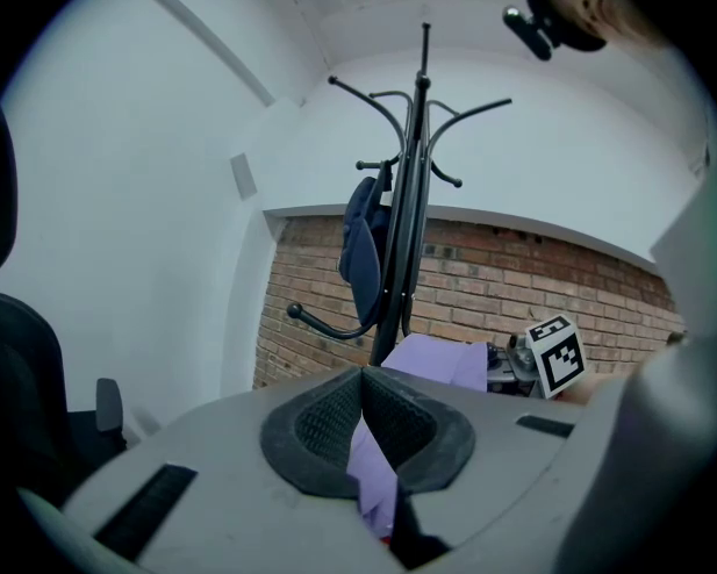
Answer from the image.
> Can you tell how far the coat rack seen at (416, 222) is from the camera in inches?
9.6
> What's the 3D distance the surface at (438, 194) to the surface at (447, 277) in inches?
11.4
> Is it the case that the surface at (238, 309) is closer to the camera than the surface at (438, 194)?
nope
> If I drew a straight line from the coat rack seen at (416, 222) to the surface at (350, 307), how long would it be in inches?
20.2
